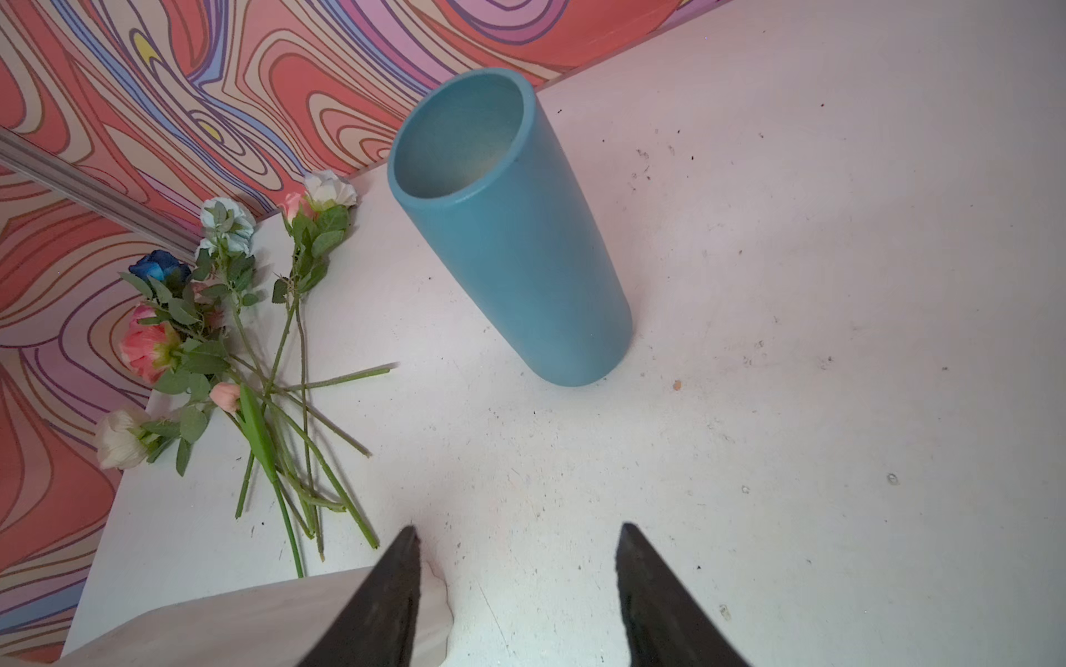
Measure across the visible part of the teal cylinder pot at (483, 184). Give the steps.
Actual size: about 21.8 cm
Edge pixels: (437, 88), (581, 385)
Size in pixels = sqrt((581 - 437)^2 + (385 - 88)^2) = 330 px
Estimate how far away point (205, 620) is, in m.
0.173
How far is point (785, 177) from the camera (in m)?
0.316
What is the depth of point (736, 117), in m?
0.355
